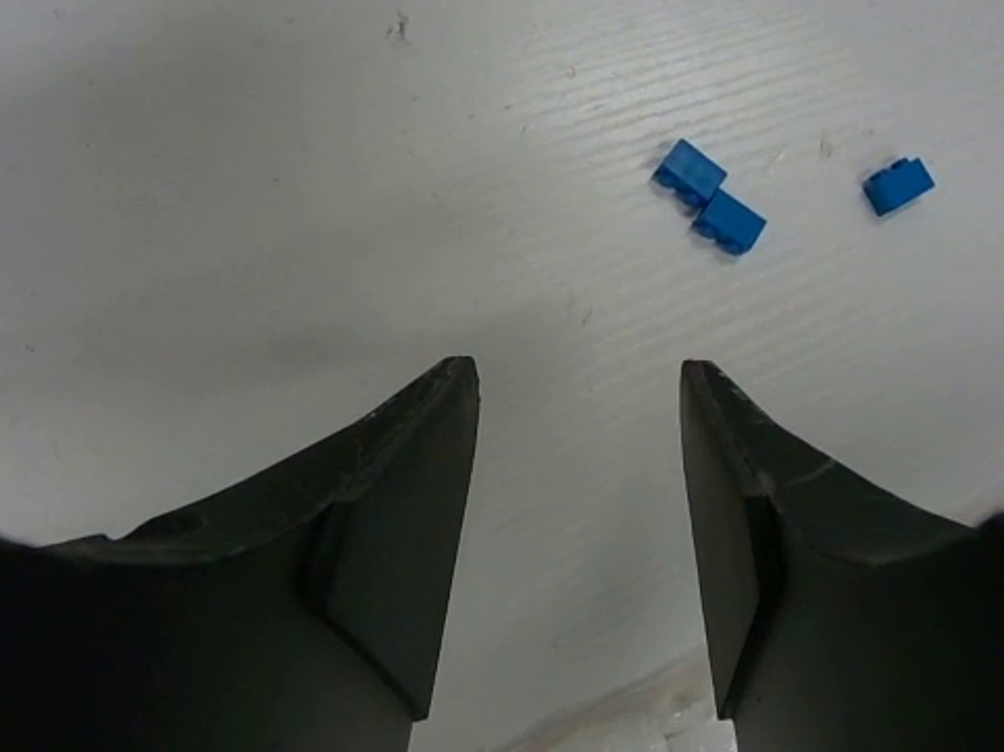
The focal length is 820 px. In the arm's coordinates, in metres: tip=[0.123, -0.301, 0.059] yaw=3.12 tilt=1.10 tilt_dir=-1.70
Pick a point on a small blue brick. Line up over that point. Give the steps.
Small blue brick: pixel (688, 171)
Going straight down, the gripper lands at: (552, 398)
Gap right in the picture ≈ 0.034 m
Gap up in the picture ≈ 0.058 m
Picture right, in the arm's axes = (cos(yaw), sin(yaw)) = (cos(3.12), sin(3.12)) = (-1.000, 0.022)
Picture up, in the arm's axes = (-sin(yaw), cos(yaw)) = (-0.022, -1.000)
Move = gap right × picture right + gap up × picture up = 0.034 × (-1.000, 0.022) + 0.058 × (-0.022, -1.000) = (-0.035, -0.057) m
Target = tip + move = (0.123, -0.301) + (-0.035, -0.057) = (0.088, -0.358) m
Length of the move = √((-0.035)² + (-0.057)²) = 0.067 m
Lined up already (within 0.02 m)? 0.067 ≥ 0.02, so no
